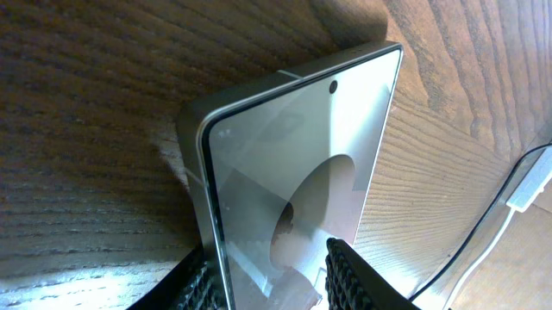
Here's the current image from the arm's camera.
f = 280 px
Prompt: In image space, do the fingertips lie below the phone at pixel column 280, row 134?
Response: Yes

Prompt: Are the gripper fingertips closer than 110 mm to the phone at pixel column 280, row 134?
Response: Yes

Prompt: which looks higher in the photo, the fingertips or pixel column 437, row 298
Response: The fingertips

